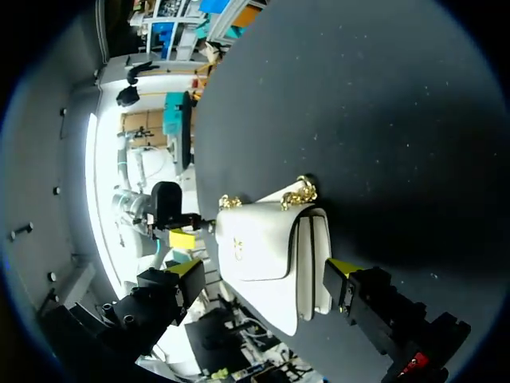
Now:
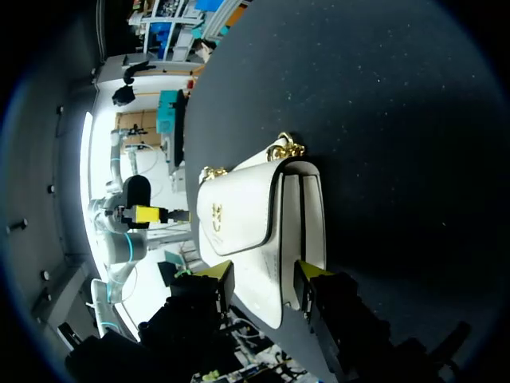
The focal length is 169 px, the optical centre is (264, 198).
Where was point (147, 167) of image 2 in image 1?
[155, 169]
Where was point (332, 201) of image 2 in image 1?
[349, 245]
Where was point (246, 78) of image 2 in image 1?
[264, 101]
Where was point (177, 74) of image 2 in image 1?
[181, 73]
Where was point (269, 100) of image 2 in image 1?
[292, 134]
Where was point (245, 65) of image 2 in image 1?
[262, 86]
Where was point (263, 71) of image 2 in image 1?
[283, 98]
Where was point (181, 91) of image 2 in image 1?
[187, 92]
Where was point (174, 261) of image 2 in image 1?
[182, 259]
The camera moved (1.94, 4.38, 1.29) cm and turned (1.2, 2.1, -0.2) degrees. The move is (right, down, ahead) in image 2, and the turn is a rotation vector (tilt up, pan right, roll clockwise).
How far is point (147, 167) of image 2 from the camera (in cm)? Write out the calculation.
Match in image 1: (155, 169)
Lens distortion: too large to triangulate
Depth ≈ 230.5 cm
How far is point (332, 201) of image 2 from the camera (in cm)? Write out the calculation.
Match in image 1: (349, 245)
Lens distortion: too large to triangulate
Depth ≈ 12.4 cm
